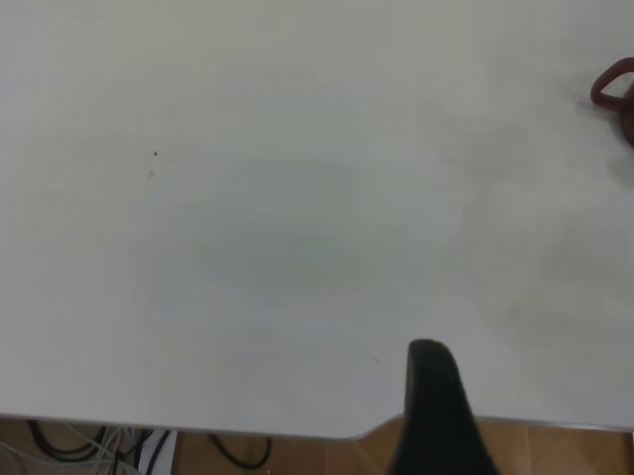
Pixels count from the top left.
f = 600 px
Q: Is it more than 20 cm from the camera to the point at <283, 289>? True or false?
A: True.
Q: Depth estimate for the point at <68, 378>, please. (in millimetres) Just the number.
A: 443
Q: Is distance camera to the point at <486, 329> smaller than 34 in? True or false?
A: True.
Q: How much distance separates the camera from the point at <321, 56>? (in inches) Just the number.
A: 23
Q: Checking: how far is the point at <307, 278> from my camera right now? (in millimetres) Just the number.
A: 488
